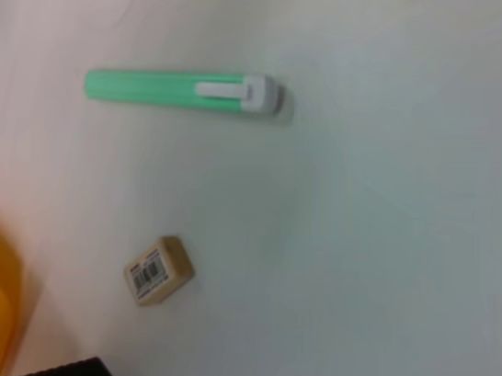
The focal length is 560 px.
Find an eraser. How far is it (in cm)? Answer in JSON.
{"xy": [160, 270], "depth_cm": 26.1}
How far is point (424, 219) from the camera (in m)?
0.20
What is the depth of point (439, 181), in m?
0.20
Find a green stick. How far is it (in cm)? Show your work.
Location: (179, 89)
Edges: (180, 105), (182, 73)
Size in pixels = √((182 − 180)² + (105 − 73)²) = 32 px
True size ≈ 1.4 cm
Distance = focal length × true size / size in pixels = 560 × 1.4 / 32 = 24.5 cm
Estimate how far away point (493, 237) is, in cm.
18.6
